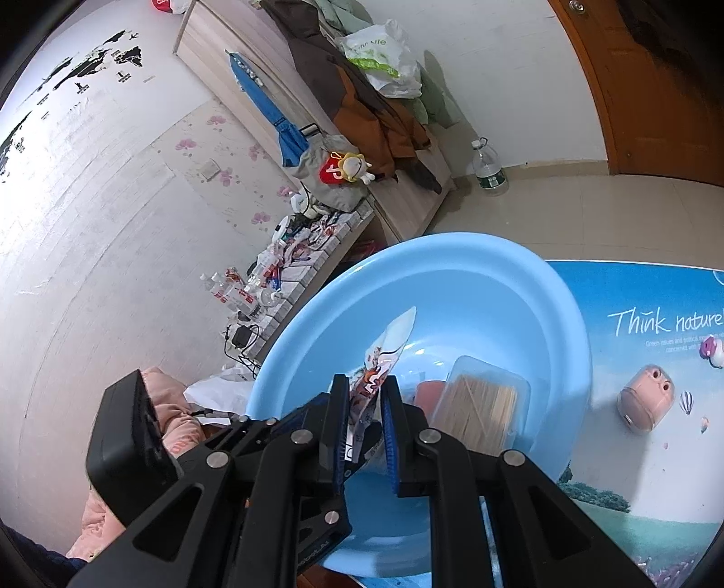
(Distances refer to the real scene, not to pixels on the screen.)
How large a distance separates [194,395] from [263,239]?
31.03 inches

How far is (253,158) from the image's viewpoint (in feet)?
3.675

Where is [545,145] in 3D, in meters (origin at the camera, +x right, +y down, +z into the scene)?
(0.947, -0.856, 1.013)

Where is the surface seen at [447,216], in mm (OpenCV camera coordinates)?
(472, -520, 1432)

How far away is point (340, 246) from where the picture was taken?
39.90 inches

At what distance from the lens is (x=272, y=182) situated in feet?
3.976

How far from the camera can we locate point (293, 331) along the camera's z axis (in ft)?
0.867

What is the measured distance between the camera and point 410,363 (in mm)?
272

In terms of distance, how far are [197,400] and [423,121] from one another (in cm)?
137.7

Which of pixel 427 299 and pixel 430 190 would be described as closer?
pixel 427 299

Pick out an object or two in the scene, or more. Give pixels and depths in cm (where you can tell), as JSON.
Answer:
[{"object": "water bottle", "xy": [489, 174]}, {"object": "pale tile floor", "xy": [566, 213], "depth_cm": 93.2}]

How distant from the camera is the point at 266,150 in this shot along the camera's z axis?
1145 mm

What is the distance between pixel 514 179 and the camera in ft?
4.180

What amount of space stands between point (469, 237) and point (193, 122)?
4.485 ft

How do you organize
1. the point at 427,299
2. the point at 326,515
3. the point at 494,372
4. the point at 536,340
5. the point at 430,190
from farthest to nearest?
the point at 430,190
the point at 427,299
the point at 494,372
the point at 536,340
the point at 326,515

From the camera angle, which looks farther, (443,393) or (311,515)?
(443,393)

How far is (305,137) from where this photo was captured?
85.2cm

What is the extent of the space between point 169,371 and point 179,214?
68.5 cm
